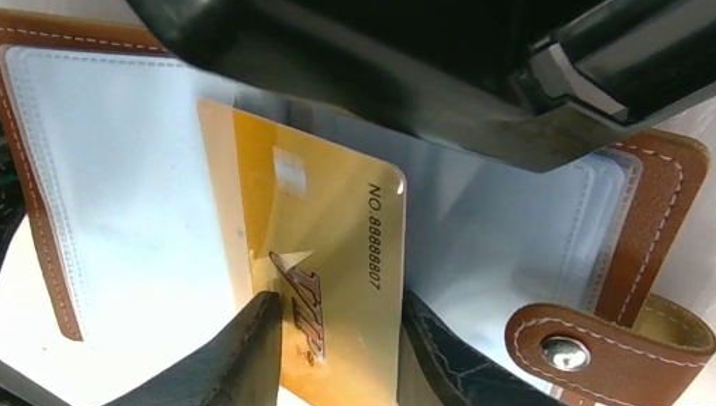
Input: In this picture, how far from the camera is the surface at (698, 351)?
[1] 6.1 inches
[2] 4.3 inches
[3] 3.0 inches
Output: [2] 4.3 inches
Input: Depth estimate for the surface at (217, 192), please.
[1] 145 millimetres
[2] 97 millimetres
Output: [1] 145 millimetres
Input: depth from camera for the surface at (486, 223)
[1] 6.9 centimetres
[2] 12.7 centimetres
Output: [2] 12.7 centimetres
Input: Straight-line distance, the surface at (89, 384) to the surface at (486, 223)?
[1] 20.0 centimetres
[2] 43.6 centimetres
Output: [1] 20.0 centimetres
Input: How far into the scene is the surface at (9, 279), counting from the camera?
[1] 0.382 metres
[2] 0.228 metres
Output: [2] 0.228 metres
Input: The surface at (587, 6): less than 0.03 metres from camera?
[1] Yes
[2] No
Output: [2] No
